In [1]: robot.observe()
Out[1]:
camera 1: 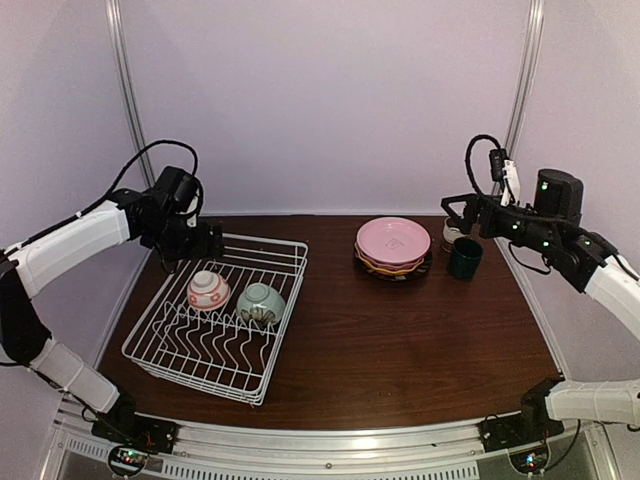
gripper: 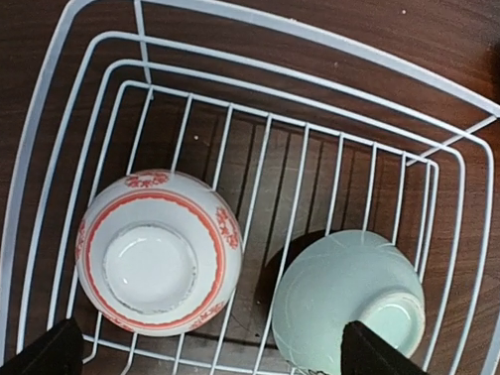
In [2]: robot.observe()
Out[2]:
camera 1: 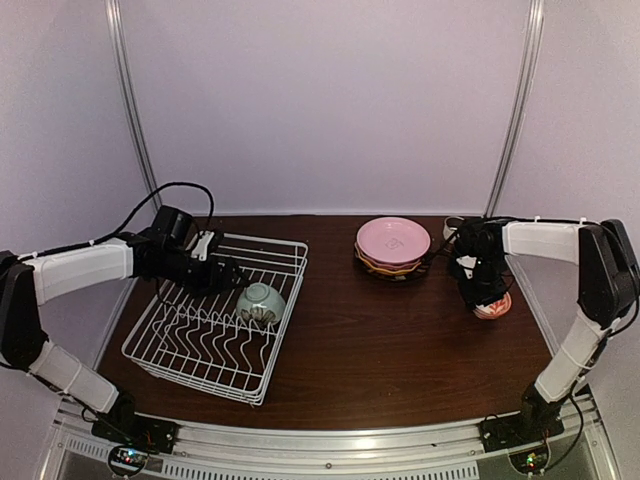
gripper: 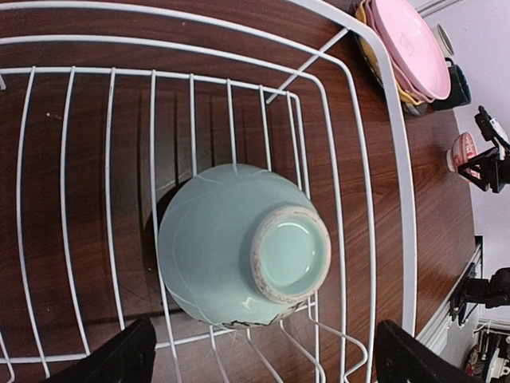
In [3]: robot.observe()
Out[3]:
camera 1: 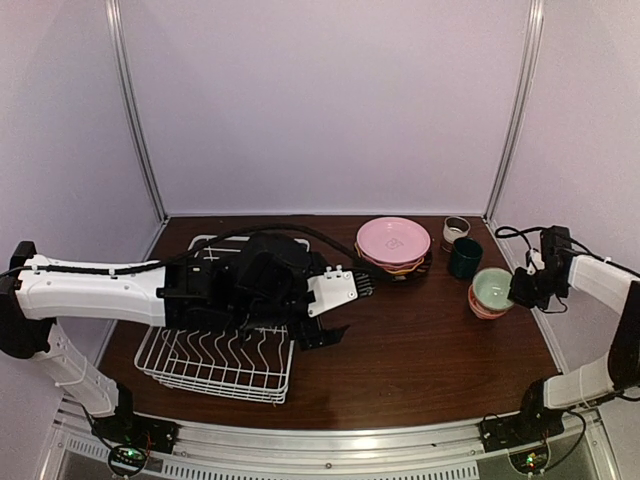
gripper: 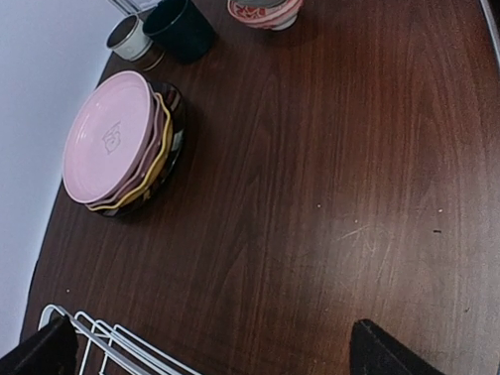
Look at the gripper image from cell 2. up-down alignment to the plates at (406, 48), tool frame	up 166 millimetres
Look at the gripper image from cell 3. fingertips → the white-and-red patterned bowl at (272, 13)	384 millimetres
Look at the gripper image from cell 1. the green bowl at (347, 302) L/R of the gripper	right
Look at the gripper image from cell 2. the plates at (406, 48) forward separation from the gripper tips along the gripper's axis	340 millimetres
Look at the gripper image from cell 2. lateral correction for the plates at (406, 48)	right
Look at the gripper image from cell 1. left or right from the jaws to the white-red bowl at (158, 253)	left
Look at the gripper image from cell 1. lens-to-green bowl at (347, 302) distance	175 millimetres
